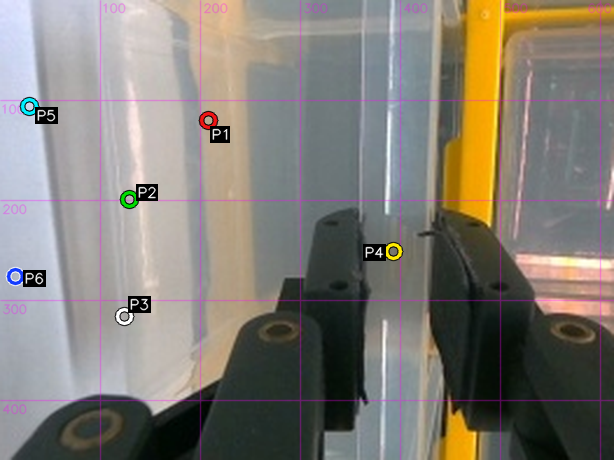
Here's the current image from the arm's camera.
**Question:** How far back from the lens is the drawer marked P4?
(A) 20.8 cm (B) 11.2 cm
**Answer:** (B) 11.2 cm

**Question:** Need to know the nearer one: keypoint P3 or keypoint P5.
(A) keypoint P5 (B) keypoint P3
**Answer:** (A) keypoint P5

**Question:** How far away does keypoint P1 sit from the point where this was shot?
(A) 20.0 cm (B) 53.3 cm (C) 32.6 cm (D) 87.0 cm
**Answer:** (A) 20.0 cm

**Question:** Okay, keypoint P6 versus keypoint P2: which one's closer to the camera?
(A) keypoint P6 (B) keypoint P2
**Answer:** (A) keypoint P6

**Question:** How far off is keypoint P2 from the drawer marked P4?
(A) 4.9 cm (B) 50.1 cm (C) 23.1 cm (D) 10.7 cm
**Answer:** (D) 10.7 cm

